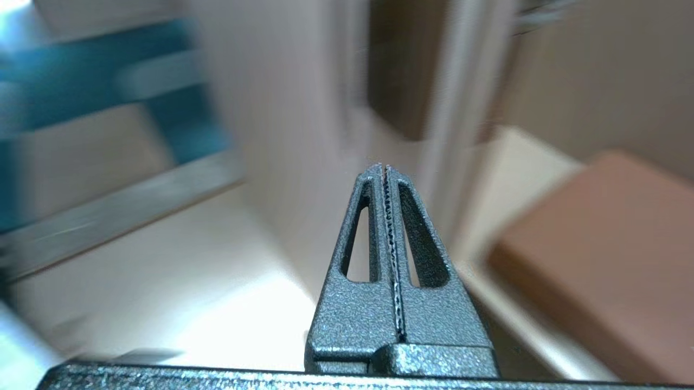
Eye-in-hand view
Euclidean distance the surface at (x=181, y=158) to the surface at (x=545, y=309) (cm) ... 153.0
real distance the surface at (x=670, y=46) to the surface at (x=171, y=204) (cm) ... 154.1
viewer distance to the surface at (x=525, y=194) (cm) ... 80.3
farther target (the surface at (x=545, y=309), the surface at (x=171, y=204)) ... surface at (x=171, y=204)
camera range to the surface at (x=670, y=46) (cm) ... 65.8
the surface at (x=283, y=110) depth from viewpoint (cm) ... 56.9
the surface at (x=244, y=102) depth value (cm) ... 78.2
